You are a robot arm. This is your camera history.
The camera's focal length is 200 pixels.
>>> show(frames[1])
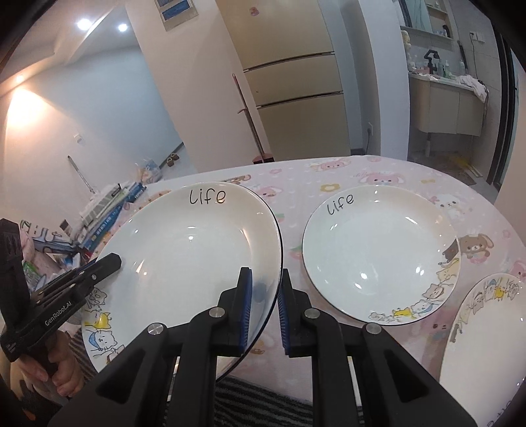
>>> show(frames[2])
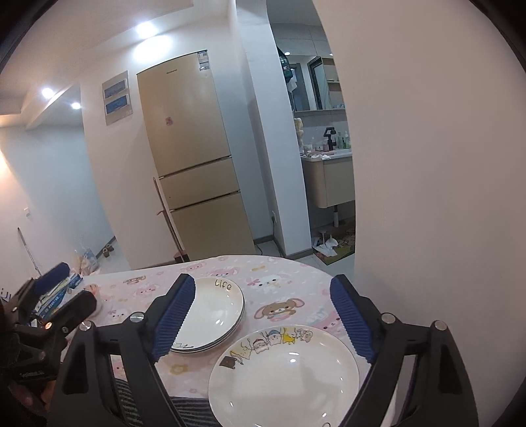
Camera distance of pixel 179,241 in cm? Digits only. 171.1
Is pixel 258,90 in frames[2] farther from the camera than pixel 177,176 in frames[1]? no
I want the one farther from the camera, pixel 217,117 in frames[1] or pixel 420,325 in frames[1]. pixel 217,117 in frames[1]
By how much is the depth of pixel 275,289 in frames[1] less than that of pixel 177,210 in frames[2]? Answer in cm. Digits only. 121.8
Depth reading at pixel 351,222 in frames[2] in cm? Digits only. 209.9
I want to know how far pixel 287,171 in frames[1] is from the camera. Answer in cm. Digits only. 41.9
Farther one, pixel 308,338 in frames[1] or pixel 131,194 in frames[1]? pixel 131,194 in frames[1]
